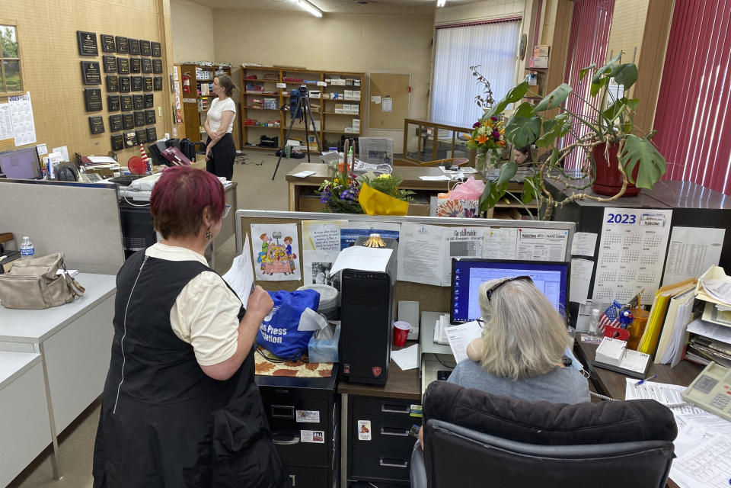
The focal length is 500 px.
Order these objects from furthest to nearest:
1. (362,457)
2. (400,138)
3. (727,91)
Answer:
(400,138)
(727,91)
(362,457)

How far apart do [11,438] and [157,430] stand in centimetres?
114

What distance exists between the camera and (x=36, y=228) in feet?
9.27

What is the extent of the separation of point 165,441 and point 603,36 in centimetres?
496

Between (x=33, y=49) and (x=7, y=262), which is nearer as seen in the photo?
(x=7, y=262)

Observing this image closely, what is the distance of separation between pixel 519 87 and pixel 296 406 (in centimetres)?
162

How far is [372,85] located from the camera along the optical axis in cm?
1031

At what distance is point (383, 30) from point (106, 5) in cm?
618

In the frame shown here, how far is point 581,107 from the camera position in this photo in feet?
17.4

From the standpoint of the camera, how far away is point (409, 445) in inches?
73.9

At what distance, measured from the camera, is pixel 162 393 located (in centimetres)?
133

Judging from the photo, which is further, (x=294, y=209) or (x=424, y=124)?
(x=424, y=124)

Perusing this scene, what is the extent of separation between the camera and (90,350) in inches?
99.0

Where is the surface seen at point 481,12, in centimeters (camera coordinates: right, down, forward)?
(176, -351, 761)

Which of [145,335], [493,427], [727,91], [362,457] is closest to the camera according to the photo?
[493,427]

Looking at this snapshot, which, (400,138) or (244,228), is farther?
(400,138)

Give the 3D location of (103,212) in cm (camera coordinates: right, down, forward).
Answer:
(-147, -18, 280)

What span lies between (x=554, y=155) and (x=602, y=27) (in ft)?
10.8

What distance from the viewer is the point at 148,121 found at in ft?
19.6

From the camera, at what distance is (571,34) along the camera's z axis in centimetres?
551

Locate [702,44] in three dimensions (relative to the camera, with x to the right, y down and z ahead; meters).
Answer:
(1.97, -1.16, 2.93)

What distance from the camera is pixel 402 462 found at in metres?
1.90

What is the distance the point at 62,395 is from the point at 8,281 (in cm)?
58
